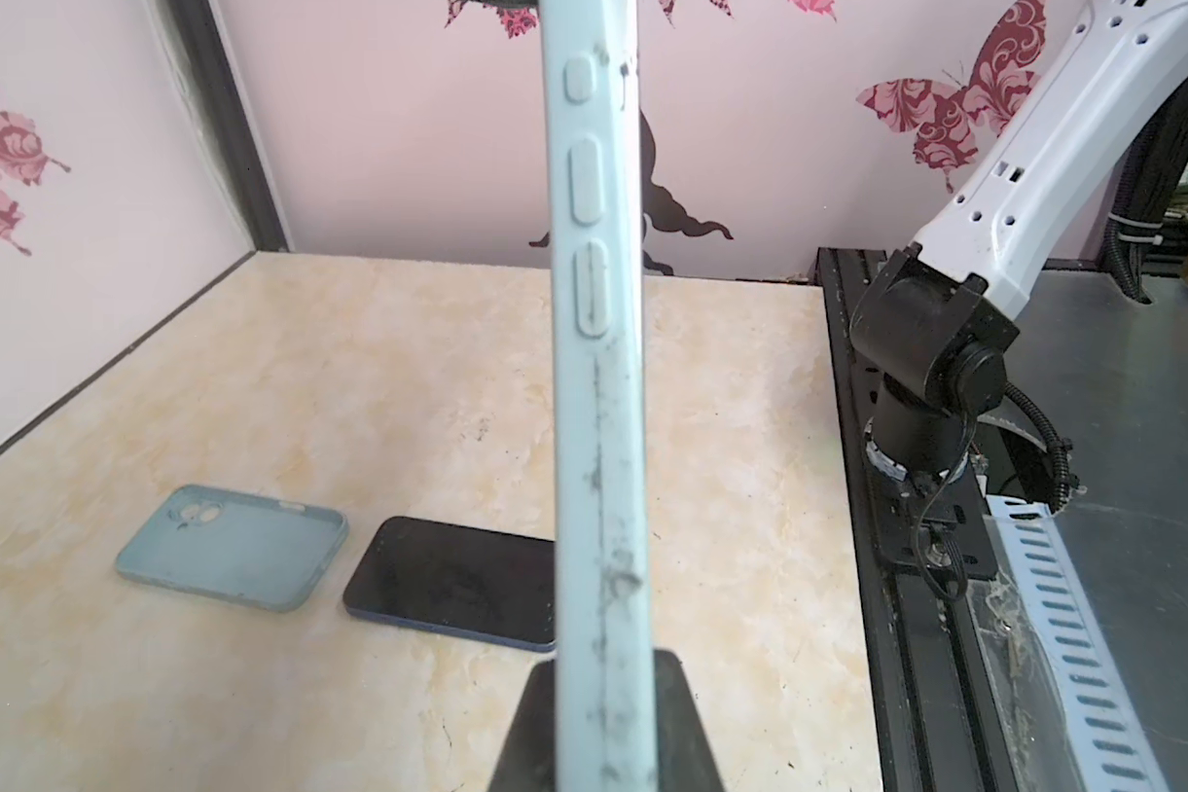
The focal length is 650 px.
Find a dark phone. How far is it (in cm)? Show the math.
Position in the image: (465, 582)
Endpoints: (446, 633), (466, 526)
Size in pixels = √((466 − 446)² + (633 − 526)²) = 109 px
Physical size ≈ 6.9 cm
Distance = focal length × physical size ÷ size in pixels = 650 × 6.9 ÷ 109 = 41.1 cm
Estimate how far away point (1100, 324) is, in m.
0.610
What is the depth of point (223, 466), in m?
0.536
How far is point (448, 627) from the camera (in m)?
0.403
